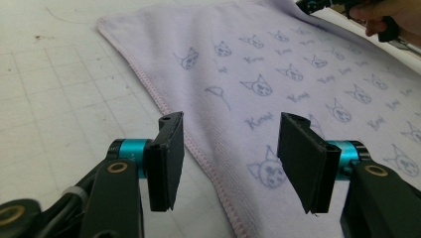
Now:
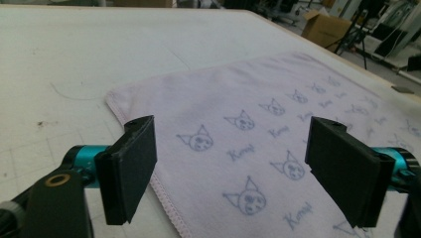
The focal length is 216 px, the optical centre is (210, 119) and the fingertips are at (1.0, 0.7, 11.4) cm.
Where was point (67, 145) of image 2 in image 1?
[64, 54]
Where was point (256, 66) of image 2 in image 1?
[243, 8]
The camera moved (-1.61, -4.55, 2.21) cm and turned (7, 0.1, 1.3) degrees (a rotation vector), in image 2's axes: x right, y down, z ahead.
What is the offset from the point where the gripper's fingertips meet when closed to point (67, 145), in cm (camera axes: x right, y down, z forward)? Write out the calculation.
In image 1: (64, 54)
Lens distortion: small
With the camera's turn undone = (64, 54) rotated by (-7, -0.1, -1.3) degrees = (66, 85)
Disparity in y = 85 - 145 = -60 px
Pixels from centre = 85 - 119 = -34 px
Depth = (focal length * move down - pixels from centre * move ahead) / disparity = (216 * (-4.55) - (-34) * 2.21) / (-60) = (-982.8 - (-75.14)) / (-60) = -907.66 / (-60) = 15.1 cm
Right of the camera = (x - centre x) * depth / focal length = (67 - 210) * 15.1 / 216 = -10.0 cm
Down from the camera = (y - centre y) * depth / focal length = (145 - 119) * 15.1 / 216 = 1.8 cm
From the fingertips = (right, down, depth) - fingertips = (-10.0, 1.8, 15.1) - (1.0, 0.7, 11.4) = (-11.0, 1.1, 3.7) cm
Between the fingers? no
